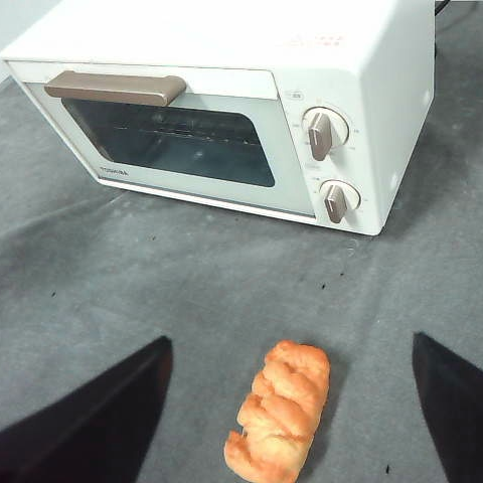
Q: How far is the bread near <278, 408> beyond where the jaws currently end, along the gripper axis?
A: Around 162 mm forward.
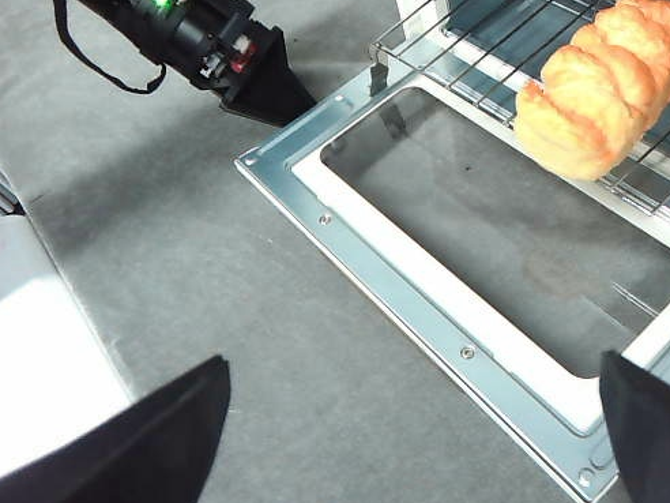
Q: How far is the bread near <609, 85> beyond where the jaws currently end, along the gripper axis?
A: Around 180 mm forward.
